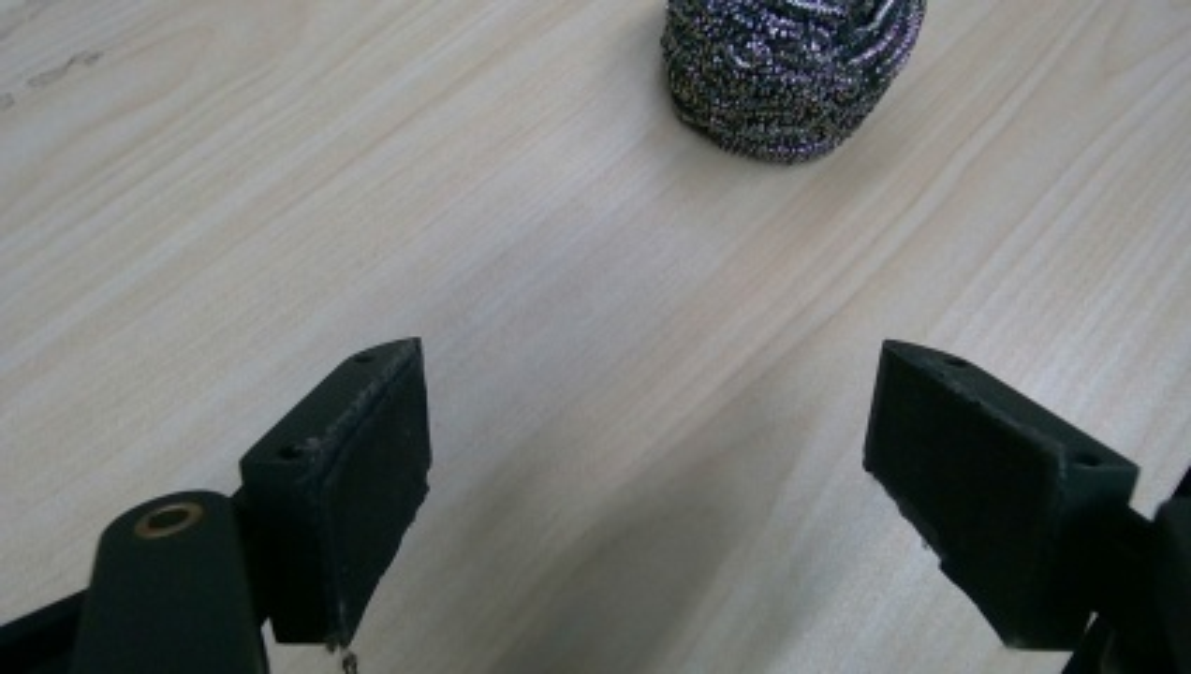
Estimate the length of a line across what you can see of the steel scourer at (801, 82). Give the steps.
Real size ≈ 5.1 cm
Edge pixels: (667, 82), (891, 82)
Size in the image = 891 − 667 = 224 px
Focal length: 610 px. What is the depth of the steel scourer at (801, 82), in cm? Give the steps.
Distance = focal length × real size ÷ size in the image = 610 × 5.1 ÷ 224 = 13.9 cm
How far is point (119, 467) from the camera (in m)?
0.128
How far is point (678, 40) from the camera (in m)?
0.141
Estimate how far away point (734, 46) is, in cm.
12.8
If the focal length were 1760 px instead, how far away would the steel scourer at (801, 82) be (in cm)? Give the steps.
Distance = focal length × real size ÷ size in the image = 1760 × 5.1 ÷ 224 = 40.1 cm
